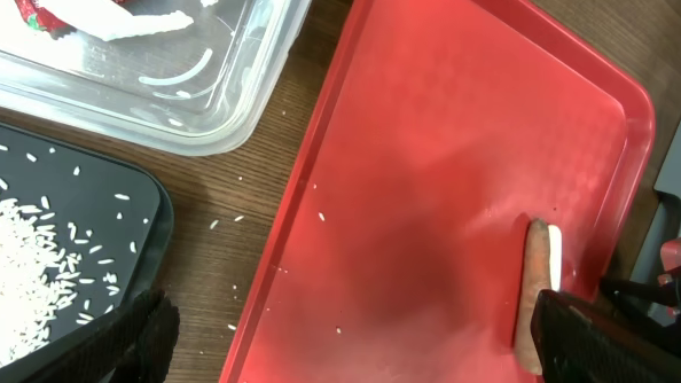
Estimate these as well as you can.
> Tell me if the red tray seen at [320, 213] is further right than the fingers. Write 1 for yes and 0 for no.
0
> If we only count the gripper's forward direction, how far is the red tray seen at [320, 213] from the fingertips?
About 0.133 m
